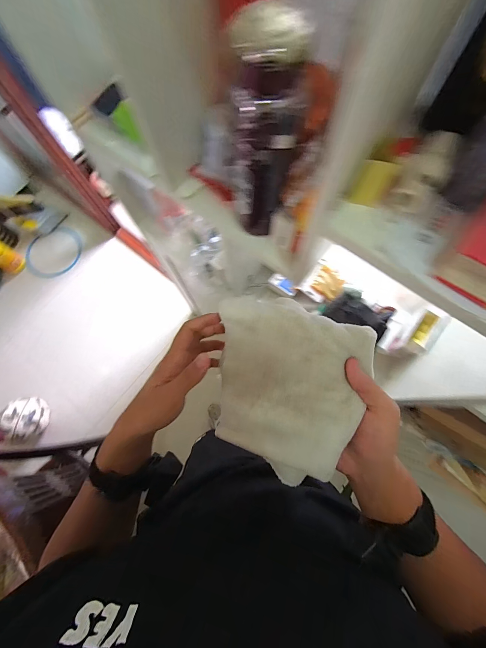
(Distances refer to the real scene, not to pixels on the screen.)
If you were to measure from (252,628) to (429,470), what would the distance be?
1.642 ft

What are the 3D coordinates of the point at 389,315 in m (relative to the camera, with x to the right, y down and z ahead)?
(0.353, -0.019, 0.640)

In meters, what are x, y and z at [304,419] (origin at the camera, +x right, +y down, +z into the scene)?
(0.065, 0.101, 0.280)

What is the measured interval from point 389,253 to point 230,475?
0.344 meters

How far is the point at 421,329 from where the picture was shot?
581 millimetres

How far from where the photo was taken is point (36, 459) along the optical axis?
39.64 inches

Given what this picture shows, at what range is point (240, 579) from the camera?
32.2 centimetres

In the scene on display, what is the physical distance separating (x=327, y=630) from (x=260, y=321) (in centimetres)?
34.1

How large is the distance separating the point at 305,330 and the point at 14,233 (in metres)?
2.250

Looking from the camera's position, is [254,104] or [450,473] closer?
[254,104]

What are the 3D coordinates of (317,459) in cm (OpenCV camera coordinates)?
(7.6, 13.9, 27.2)

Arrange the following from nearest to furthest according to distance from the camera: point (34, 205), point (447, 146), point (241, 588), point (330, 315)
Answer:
point (447, 146) → point (241, 588) → point (330, 315) → point (34, 205)

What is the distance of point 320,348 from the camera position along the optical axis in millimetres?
263

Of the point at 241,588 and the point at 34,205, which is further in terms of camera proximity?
the point at 34,205

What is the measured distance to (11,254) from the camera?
5.732 feet

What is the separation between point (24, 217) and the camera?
69.79 inches

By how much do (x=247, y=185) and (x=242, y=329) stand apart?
0.180 metres

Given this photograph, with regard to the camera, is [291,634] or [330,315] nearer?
[291,634]

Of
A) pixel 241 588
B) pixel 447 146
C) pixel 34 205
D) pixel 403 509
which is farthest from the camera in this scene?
pixel 34 205

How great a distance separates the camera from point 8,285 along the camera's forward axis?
5.977 feet

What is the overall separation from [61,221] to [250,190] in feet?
6.828

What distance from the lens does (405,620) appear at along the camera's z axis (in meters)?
0.266

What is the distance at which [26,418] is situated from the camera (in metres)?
1.343
